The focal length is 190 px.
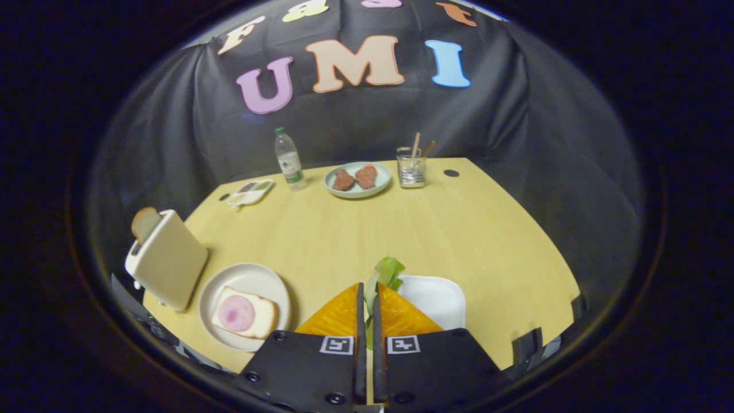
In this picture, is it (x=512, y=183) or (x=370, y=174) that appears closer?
(x=370, y=174)

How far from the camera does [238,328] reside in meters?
0.187

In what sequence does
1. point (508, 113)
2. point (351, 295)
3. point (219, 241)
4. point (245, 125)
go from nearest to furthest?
point (351, 295), point (219, 241), point (508, 113), point (245, 125)

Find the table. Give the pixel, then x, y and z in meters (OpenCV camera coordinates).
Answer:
(447, 229), at (0.171, 0.041, 0.404)

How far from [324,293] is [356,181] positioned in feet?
1.359

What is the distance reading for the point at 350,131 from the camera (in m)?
0.744

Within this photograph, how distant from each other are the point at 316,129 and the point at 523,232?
0.870 m

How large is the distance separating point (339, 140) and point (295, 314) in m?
0.765

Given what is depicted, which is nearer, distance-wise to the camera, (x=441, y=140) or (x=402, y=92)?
(x=402, y=92)

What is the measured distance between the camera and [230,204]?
1.773 ft

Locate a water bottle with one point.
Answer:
(288, 159)

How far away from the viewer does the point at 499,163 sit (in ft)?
2.569

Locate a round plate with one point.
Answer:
(243, 277)

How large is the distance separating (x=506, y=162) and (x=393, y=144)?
1.974ft

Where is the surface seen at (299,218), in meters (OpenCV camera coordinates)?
(-0.195, 0.015, 0.479)

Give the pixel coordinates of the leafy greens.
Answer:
(387,272)

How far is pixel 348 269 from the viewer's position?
0.341m

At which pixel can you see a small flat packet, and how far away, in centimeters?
(250, 191), 60.2 centimeters

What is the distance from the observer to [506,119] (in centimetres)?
60.2

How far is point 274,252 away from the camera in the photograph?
1.234 feet

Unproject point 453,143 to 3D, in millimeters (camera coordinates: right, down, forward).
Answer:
(367, -365, 744)

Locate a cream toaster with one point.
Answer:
(166,264)

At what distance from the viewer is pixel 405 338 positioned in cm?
6.7
